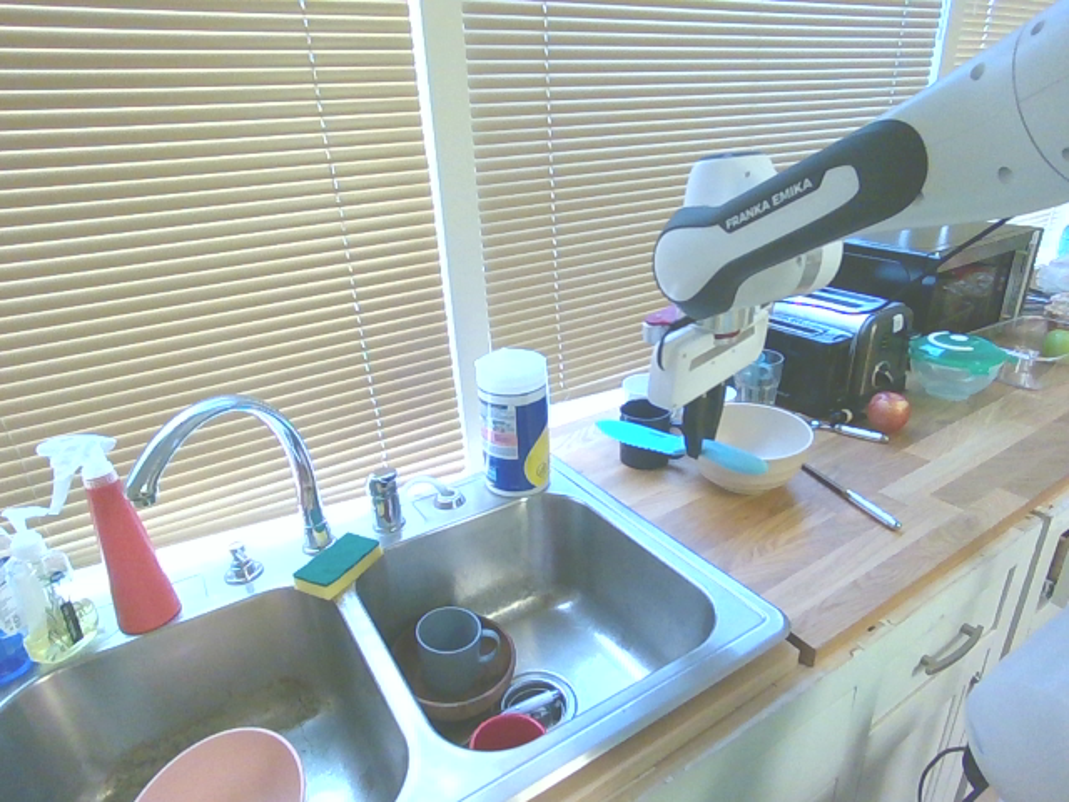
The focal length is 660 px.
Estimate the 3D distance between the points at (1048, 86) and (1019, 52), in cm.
2.9
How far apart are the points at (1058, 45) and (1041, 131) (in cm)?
4.2
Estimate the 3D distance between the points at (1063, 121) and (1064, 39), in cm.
4.1
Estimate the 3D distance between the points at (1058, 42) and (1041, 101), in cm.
2.8
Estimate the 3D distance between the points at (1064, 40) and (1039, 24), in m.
0.024
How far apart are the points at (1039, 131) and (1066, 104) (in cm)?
1.7
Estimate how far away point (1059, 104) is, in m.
0.352
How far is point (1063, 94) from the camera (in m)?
0.349
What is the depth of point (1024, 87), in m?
0.363
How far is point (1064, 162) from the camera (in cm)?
36.9
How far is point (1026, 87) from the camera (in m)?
0.363
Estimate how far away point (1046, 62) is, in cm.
35.3
